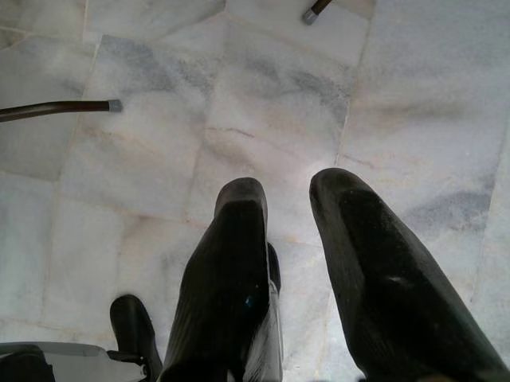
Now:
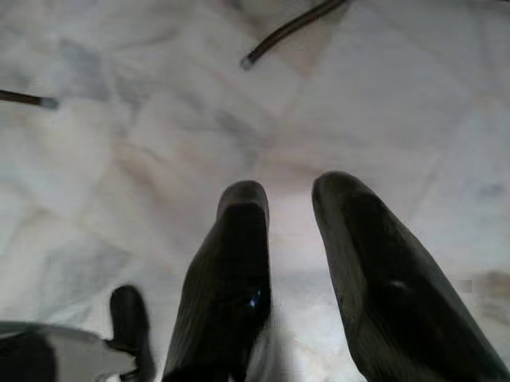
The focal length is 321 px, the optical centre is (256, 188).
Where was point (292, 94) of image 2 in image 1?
[363, 39]
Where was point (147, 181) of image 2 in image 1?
[243, 156]
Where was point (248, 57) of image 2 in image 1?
[311, 10]
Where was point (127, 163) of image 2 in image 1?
[217, 144]
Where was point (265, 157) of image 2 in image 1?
[354, 107]
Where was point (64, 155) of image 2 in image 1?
[147, 152]
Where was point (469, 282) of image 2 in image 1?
out of view
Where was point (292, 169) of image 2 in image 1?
[382, 112]
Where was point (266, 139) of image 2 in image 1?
[349, 89]
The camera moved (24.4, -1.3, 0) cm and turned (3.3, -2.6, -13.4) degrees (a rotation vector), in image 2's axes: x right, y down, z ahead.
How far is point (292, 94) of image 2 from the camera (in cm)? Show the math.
Same point in image 1: (363, 39)
Lens distortion: small
With the camera's turn undone = (363, 39) rotated by (-3.3, 2.6, 13.4) degrees = (406, 88)
Shift in x = 406 - 292 = 114 px
Pixels from centre = 406 - 256 = 150 px
Depth = (focal length * move right - pixels from centre * move ahead) / shift = (321 * 24.4 - 150 * 0) / 114 = (7832.4 - 0) / 114 = 7832.4 / 114 = 68.7 cm
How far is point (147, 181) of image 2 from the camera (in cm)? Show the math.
Same point in image 1: (243, 156)
Lens distortion: small
With the camera's turn undone = (243, 156) rotated by (-3.3, 2.6, 13.4) degrees = (263, 174)
Shift in x = 263 - 147 = 116 px
Pixels from centre = 263 - 256 = 7 px
Depth = (focal length * move right - pixels from centre * move ahead) / shift = (321 * 24.4 - 7 * 0) / 116 = (7832.4 - 0) / 116 = 7832.4 / 116 = 67.5 cm
